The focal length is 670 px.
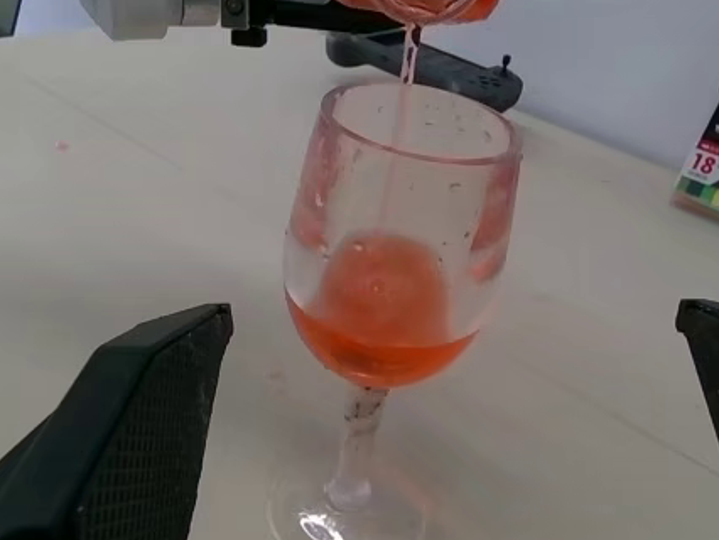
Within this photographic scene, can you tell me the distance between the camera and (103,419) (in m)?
0.07

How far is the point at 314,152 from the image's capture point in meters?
0.20

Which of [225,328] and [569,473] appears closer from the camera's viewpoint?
[225,328]

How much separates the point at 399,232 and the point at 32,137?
1.411 feet

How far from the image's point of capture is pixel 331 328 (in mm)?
213

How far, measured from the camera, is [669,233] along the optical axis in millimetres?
537

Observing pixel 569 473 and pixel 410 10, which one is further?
pixel 569 473

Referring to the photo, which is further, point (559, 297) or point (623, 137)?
point (623, 137)

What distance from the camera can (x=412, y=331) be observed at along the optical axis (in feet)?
0.69

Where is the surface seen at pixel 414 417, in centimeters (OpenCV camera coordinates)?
(2.7, 7.2, 32.4)

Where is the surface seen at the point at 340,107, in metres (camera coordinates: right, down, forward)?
(-0.005, -0.049, 0.198)

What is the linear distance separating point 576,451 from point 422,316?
0.518ft

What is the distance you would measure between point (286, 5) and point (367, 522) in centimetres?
20.2

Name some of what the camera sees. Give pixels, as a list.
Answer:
- wine glass (385, 297)

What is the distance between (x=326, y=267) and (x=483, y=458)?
151mm

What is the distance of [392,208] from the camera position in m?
0.19

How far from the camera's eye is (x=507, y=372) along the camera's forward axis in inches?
14.25

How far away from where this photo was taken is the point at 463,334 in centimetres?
22.4
